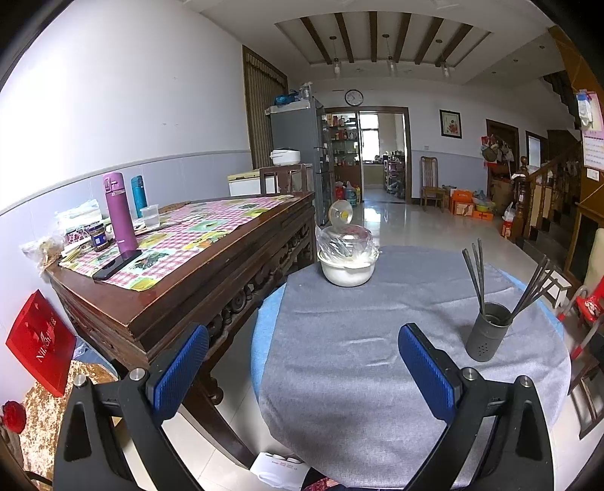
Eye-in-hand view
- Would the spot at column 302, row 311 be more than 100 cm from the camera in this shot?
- no
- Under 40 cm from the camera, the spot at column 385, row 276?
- no
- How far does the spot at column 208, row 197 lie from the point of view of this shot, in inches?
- 69.9 in.
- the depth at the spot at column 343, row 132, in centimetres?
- It's 408.2 cm away.
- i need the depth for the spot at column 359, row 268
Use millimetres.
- Roughly 605 mm from the viewpoint.
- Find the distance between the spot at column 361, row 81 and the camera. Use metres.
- 3.455 m from the camera.
